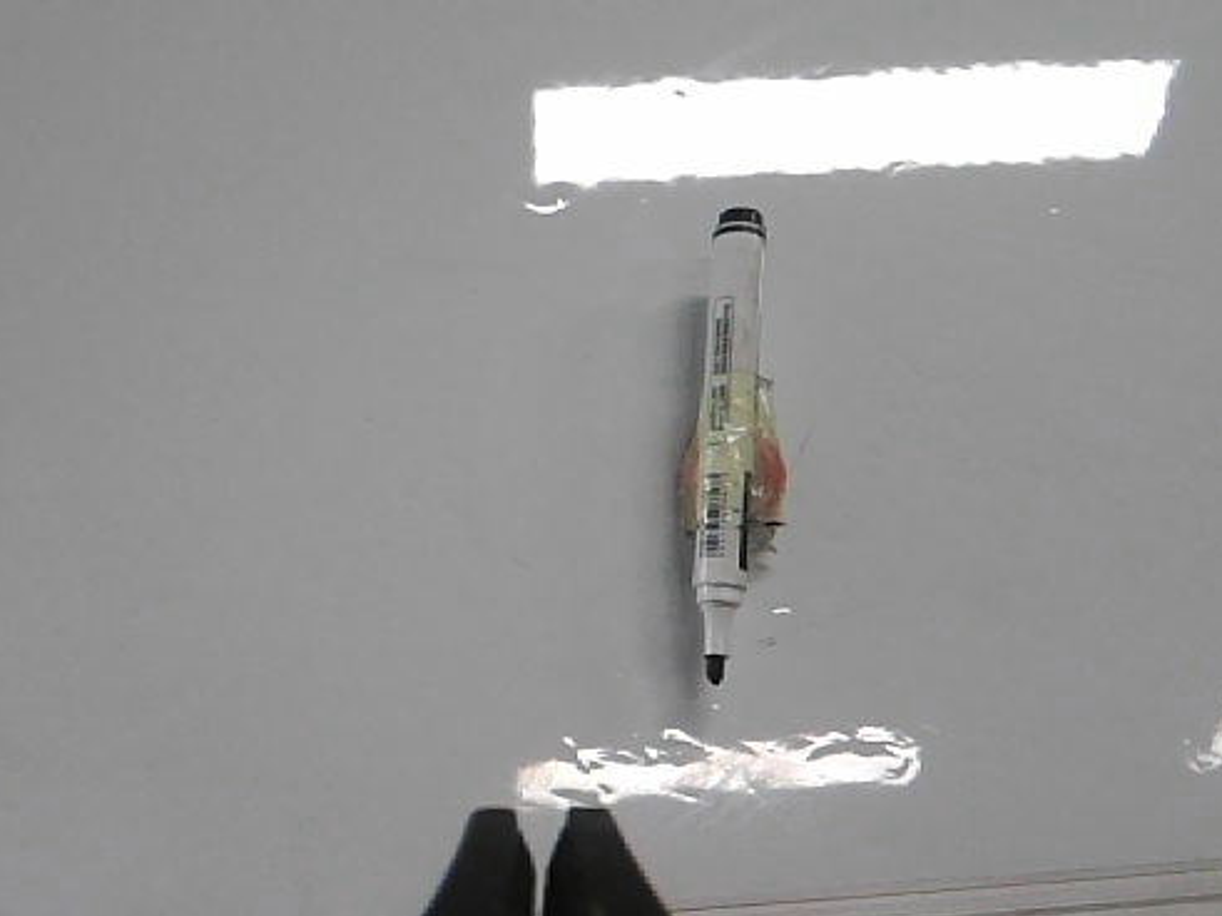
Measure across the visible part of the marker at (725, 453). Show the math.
Real size ≈ 13.3 cm
Opposite edges: (708, 677), (745, 211)
Size in the image = √((745 − 708)² + (677 − 211)²) = 467 px
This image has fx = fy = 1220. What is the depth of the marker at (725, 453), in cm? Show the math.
Distance = focal length × real size ÷ size in the image = 1220 × 13.3 ÷ 467 = 34.7 cm
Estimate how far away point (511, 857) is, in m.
0.104
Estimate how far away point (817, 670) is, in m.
0.346
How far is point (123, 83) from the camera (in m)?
0.376
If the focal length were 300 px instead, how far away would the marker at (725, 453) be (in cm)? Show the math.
Distance = focal length × real size ÷ size in the image = 300 × 13.3 ÷ 467 = 8.5 cm
